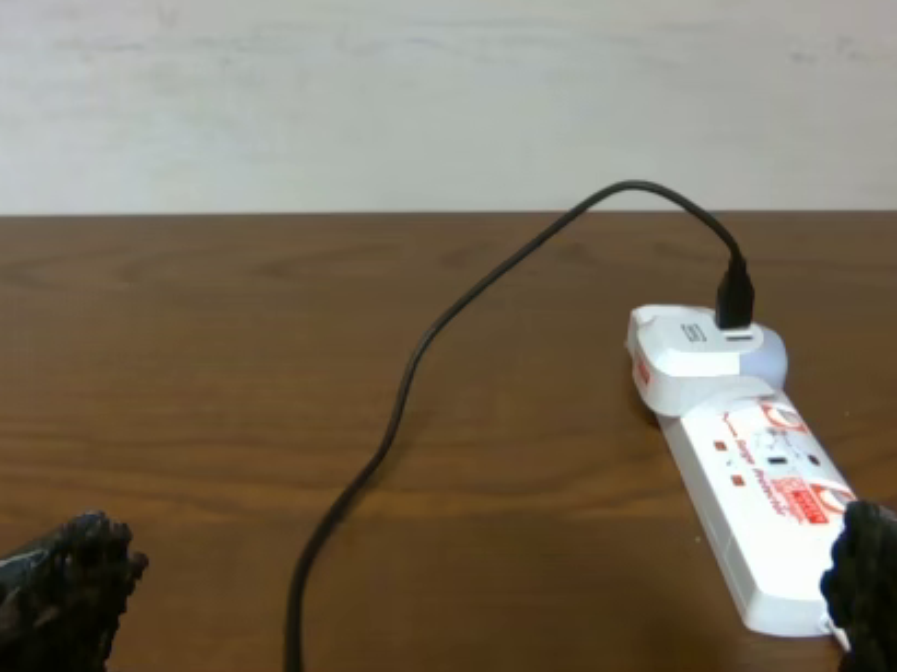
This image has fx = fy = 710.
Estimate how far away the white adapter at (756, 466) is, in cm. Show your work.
Physical span ≈ 16.0 cm
Opposite edges: (683, 306), (826, 619)
Span in pixels = √((826 − 683)² + (619 − 306)²) = 344 px
Depth = focal length × physical span / span in pixels = 710 × 16.0 / 344 = 33.0 cm
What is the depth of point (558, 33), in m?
0.544
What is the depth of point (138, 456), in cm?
35.4
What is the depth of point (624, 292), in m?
0.487
